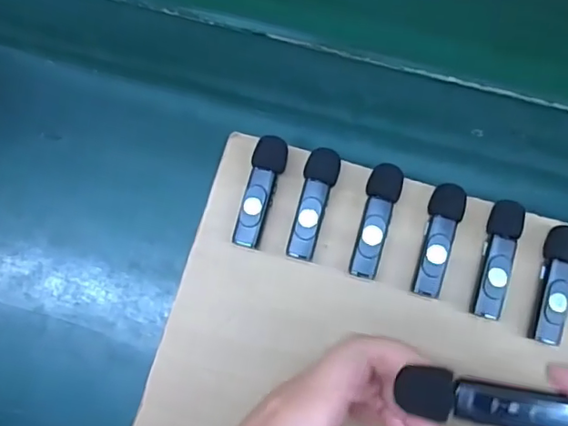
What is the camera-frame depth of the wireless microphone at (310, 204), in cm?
31.8
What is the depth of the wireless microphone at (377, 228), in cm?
31.6
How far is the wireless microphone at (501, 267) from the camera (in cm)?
30.8
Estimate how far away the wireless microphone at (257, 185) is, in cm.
31.8
